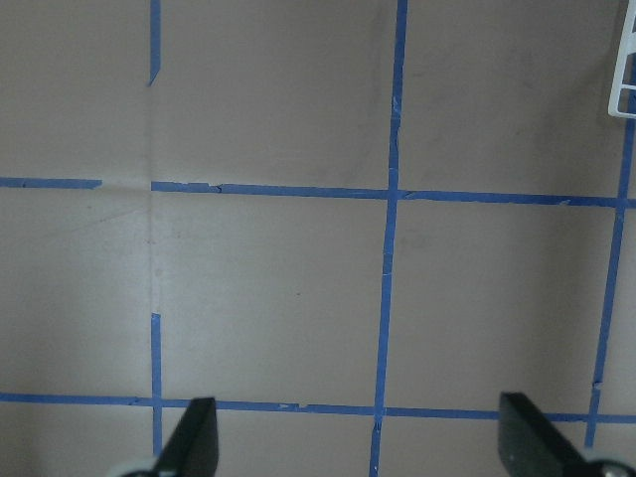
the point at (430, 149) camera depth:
472 millimetres
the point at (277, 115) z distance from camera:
469 millimetres
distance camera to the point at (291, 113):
468 millimetres
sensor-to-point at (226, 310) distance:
498 millimetres
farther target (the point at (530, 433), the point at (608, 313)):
the point at (608, 313)
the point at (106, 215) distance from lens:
485 millimetres
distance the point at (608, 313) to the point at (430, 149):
262 millimetres
